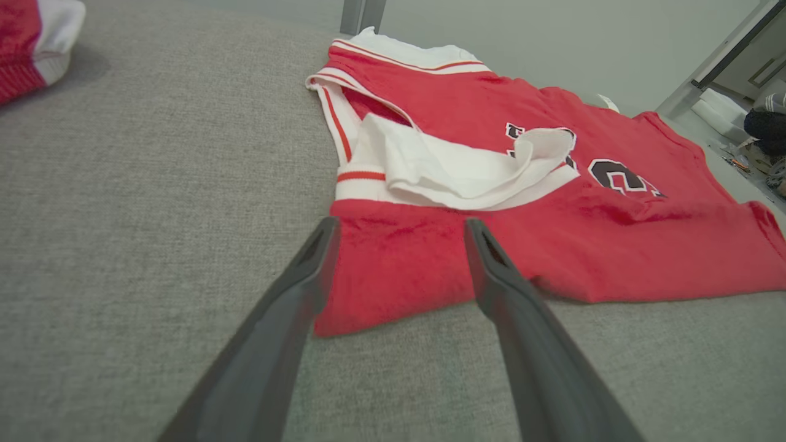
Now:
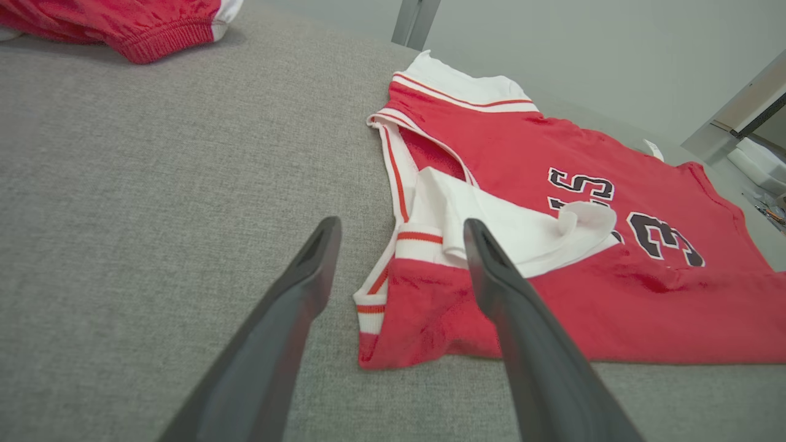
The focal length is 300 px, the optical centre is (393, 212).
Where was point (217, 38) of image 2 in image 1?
[54, 79]
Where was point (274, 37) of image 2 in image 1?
[157, 56]
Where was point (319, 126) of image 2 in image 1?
[220, 216]
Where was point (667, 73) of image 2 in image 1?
[644, 35]
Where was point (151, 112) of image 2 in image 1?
out of view
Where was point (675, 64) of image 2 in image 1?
[653, 25]
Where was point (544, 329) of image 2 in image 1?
on the gripper
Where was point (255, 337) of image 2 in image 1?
on the gripper
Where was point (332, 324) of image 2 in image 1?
out of view
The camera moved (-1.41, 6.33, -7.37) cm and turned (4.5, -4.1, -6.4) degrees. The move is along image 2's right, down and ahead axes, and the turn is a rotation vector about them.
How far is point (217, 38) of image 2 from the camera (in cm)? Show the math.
Match in image 1: (54, 79)
Lens distortion: too large to triangulate
Estimated depth: about 22.9 cm
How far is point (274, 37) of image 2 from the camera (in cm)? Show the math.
Match in image 1: (157, 56)
Lens distortion: too large to triangulate
Estimated depth: about 27.3 cm
